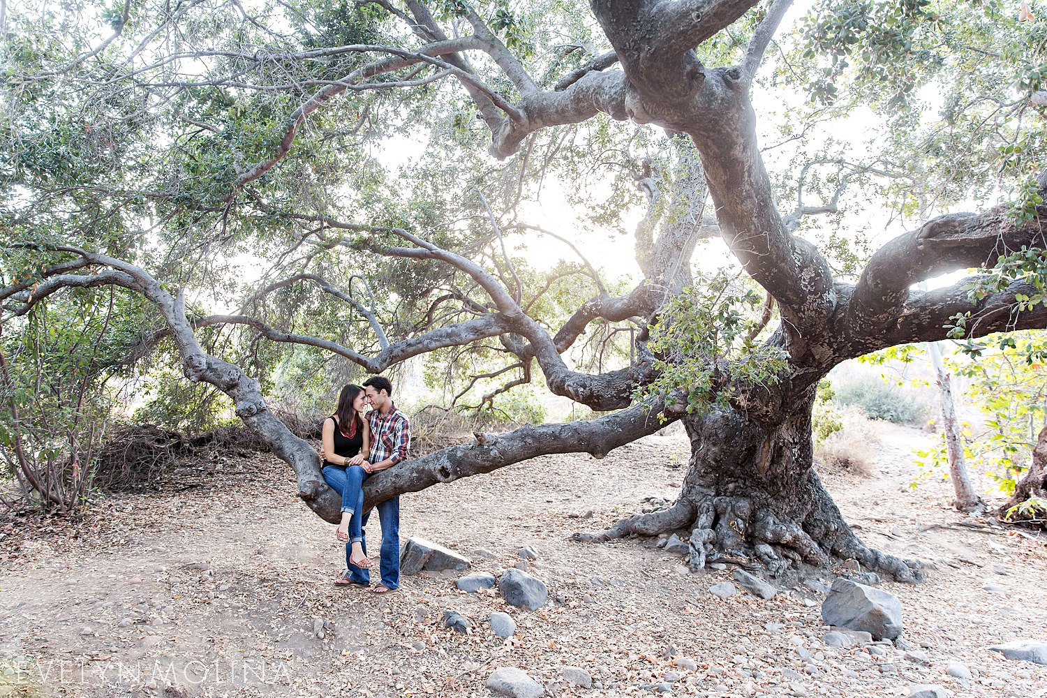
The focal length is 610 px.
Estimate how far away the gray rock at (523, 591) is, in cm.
407.8
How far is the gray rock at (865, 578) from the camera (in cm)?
482.8
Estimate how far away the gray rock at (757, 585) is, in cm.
455.9
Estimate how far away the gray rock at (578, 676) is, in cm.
316.2
